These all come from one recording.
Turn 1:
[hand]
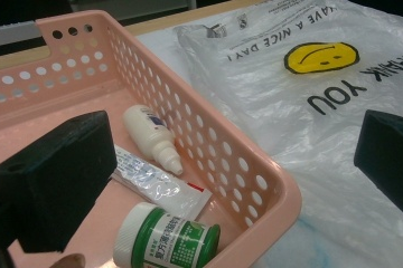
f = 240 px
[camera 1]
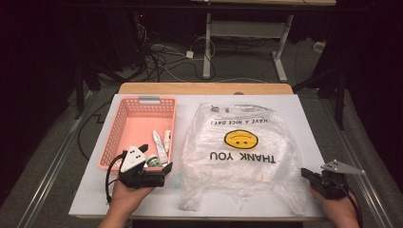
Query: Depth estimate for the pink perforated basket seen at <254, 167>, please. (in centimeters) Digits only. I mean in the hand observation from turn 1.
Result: 13.1
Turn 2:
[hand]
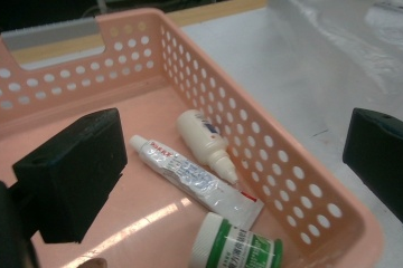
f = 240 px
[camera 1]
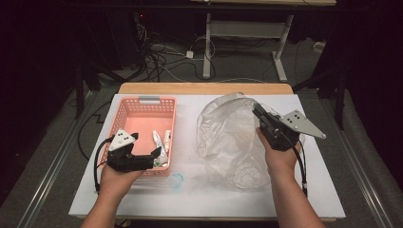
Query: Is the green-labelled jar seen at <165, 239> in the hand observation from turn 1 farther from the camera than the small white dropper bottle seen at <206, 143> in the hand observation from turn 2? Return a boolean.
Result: False
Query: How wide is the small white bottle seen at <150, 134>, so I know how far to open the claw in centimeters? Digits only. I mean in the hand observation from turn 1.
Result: 3.0
